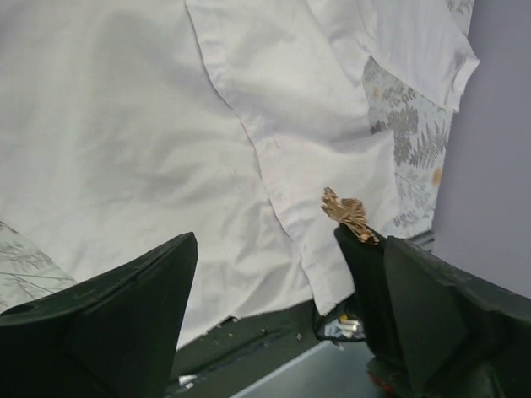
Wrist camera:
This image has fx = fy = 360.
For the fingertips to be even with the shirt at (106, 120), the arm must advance 6.1 inches.
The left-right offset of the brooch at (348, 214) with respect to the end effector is 1.2 inches to the right.
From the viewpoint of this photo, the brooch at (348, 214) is 7.9 inches away.
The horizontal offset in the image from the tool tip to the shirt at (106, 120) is 6.0 inches to the left.
